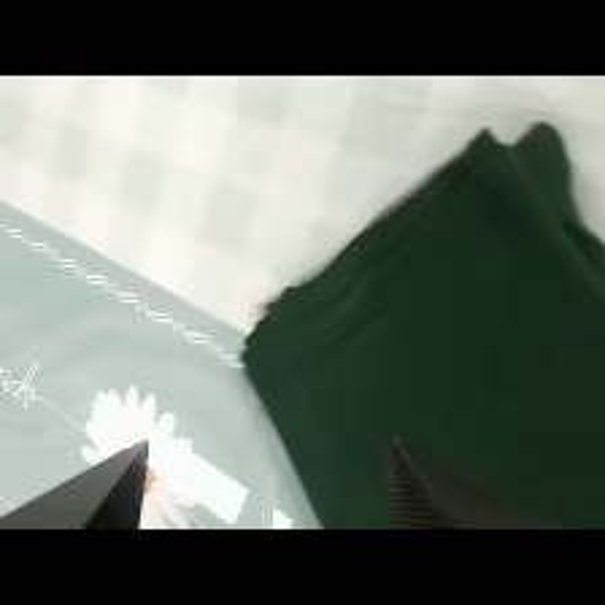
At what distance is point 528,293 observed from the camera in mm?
286

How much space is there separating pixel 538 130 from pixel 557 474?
156 millimetres

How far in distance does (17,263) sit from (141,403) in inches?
7.31

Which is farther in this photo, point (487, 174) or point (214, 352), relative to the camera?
point (214, 352)

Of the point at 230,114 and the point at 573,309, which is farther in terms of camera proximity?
the point at 230,114

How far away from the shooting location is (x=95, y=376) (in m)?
0.489

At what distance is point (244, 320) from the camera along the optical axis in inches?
15.47

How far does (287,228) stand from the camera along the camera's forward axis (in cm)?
36.6

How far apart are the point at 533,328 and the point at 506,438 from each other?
0.182ft

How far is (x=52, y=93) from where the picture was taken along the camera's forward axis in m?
0.489

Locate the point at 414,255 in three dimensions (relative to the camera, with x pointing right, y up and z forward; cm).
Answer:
(7.8, 4.2, 31.9)

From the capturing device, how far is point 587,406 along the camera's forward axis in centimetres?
27.6

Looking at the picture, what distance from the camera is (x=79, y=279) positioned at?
0.490 m

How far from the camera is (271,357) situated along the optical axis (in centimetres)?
38.0

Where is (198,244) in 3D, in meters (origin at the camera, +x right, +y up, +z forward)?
(-0.043, 0.061, 0.410)

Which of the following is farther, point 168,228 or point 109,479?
point 168,228

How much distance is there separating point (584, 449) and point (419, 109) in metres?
0.180

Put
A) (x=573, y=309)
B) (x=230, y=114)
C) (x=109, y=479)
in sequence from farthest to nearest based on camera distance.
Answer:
(x=230, y=114) > (x=573, y=309) > (x=109, y=479)

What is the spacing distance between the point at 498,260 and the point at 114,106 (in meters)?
0.297

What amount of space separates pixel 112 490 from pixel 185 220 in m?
0.285

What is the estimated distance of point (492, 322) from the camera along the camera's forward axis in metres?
0.298

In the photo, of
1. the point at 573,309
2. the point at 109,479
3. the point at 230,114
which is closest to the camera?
the point at 109,479

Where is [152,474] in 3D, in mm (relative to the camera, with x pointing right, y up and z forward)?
(-82, -102, 459)
